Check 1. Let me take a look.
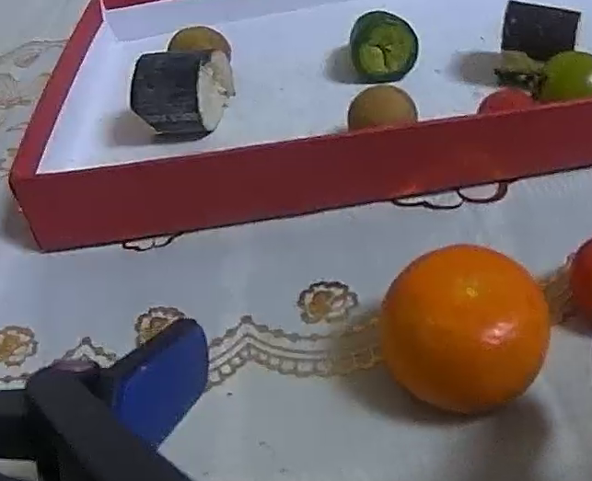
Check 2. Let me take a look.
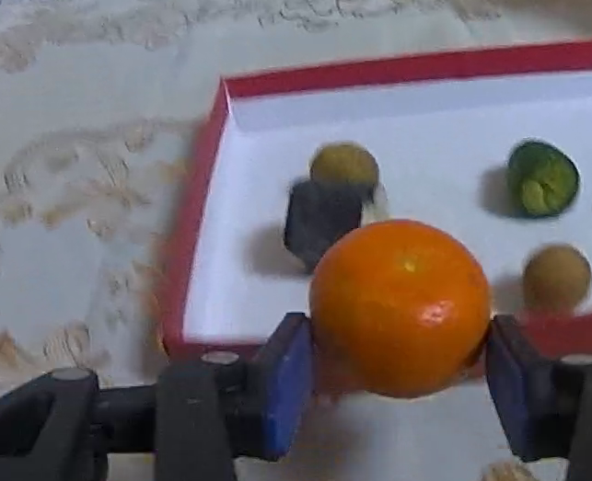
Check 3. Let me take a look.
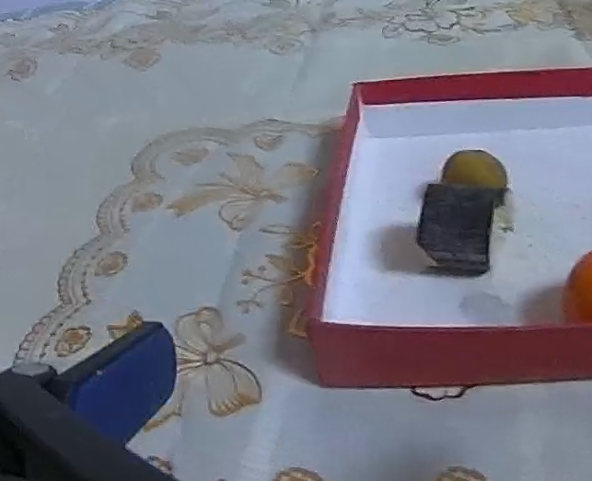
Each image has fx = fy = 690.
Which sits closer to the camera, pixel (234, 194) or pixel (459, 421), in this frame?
Pixel (459, 421)
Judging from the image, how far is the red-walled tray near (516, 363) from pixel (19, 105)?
Roughly 437 mm
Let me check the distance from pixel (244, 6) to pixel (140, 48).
Roughly 120 mm
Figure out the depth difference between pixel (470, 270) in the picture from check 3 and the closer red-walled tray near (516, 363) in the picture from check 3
Roughly 59 mm
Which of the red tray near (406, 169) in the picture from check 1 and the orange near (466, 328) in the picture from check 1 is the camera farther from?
The red tray
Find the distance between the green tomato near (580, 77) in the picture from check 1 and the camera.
Roughly 237 mm
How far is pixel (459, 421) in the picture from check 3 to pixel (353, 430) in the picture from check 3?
Roughly 37 mm
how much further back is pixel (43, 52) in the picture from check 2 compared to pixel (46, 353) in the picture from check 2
Roughly 251 mm
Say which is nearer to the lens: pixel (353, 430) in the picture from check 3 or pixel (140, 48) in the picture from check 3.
Pixel (353, 430) in the picture from check 3
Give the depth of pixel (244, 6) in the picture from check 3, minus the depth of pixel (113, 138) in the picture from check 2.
233 mm
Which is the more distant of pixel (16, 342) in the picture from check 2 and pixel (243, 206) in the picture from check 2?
Pixel (243, 206) in the picture from check 2
